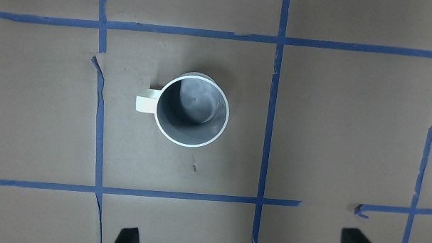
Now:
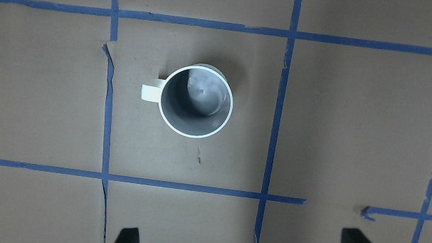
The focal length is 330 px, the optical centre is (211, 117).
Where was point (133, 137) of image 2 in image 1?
[126, 148]
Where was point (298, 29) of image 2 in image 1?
[286, 35]
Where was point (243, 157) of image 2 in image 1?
[238, 163]
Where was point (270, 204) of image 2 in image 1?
[266, 207]
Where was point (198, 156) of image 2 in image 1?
[193, 164]
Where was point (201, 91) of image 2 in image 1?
[194, 99]
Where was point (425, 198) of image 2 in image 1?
[415, 193]
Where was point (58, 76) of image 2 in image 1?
[46, 90]
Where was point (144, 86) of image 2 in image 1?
[138, 98]
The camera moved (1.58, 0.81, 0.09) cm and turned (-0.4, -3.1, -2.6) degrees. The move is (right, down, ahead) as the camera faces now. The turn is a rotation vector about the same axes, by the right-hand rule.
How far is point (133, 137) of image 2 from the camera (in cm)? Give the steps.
Same point in image 1: (126, 148)
Lens distortion: small
Corrected for the turn = (126, 148) rotated by (0.4, 3.1, 2.6) degrees = (144, 142)
Disparity in x = 144 - 133 = 11 px
Pixels from centre = 144 - 211 = -67 px
Depth = (focal length * move right - pixels from centre * move ahead) / disparity = (330 * 1.58 - (-67) * 0.09) / 11 = (521.4 - (-6.03)) / 11 = 527.43 / 11 = 47.9 cm
